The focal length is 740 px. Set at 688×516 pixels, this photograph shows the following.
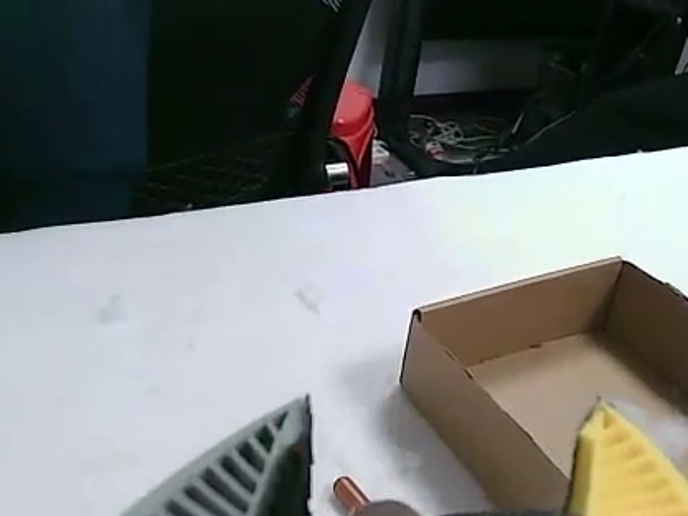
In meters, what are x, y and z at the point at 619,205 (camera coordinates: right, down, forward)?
(0.226, -0.043, 0.607)

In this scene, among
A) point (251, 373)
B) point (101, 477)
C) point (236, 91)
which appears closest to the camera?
point (101, 477)

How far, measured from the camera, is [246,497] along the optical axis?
99 millimetres

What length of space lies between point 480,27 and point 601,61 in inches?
16.67

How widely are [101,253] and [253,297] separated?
0.104 metres

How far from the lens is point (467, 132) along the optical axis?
2.580 m

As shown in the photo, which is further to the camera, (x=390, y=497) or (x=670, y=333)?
(x=670, y=333)

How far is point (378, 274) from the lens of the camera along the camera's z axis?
482 mm

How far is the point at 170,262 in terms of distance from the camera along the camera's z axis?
0.470 metres

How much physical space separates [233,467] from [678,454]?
0.335 metres

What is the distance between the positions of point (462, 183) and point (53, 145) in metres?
0.311

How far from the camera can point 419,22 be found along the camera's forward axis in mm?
2370

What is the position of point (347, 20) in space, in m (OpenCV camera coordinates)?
(0.003, -0.231, 0.724)

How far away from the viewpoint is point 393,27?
2.443 meters

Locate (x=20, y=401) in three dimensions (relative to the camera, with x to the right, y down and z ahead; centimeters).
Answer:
(-15.4, 6.8, 36.0)

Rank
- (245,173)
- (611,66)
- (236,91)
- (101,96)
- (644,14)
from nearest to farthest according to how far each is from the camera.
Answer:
1. (101,96)
2. (236,91)
3. (245,173)
4. (644,14)
5. (611,66)

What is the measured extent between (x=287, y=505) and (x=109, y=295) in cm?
35.3

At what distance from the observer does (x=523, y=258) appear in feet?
1.705

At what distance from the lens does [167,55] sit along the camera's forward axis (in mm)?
616

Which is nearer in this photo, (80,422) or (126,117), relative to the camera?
(80,422)

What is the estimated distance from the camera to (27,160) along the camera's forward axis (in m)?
0.514

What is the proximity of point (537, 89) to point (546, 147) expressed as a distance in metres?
0.638
